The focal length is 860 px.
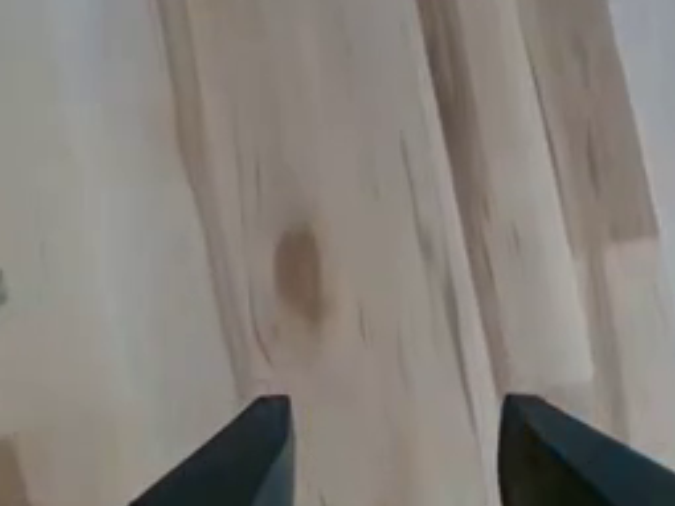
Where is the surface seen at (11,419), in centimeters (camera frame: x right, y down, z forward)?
(-10.0, 5.1, 26.1)

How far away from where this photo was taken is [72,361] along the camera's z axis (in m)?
0.270

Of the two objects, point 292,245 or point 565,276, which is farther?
point 565,276

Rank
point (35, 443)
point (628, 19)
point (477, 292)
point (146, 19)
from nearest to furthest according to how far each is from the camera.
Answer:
point (35, 443) → point (146, 19) → point (477, 292) → point (628, 19)

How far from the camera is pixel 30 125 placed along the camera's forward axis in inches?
10.97

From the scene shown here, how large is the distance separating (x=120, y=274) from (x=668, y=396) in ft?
0.708

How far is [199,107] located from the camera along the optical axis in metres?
0.299

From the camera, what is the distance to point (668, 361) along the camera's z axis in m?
0.343

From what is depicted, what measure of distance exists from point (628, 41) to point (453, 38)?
8.2 cm

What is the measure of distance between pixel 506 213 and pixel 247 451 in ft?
0.847

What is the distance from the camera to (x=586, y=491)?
0.255 ft

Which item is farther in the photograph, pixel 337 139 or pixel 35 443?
pixel 337 139

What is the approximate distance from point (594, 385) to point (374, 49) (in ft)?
0.499

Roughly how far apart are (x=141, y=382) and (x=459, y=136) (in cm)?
14.9

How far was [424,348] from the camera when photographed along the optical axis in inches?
12.19

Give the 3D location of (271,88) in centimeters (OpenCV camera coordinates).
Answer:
(-2.3, -5.8, 30.8)

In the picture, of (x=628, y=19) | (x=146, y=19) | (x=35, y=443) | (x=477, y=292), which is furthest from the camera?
(x=628, y=19)

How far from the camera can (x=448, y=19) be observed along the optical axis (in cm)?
33.8

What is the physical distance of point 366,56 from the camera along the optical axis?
32.3 centimetres

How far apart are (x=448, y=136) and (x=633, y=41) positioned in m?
0.100

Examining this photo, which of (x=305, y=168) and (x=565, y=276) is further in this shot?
(x=565, y=276)

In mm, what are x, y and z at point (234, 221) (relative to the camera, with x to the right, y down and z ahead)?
(-35, -11, 295)

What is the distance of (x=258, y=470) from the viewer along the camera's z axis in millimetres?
81
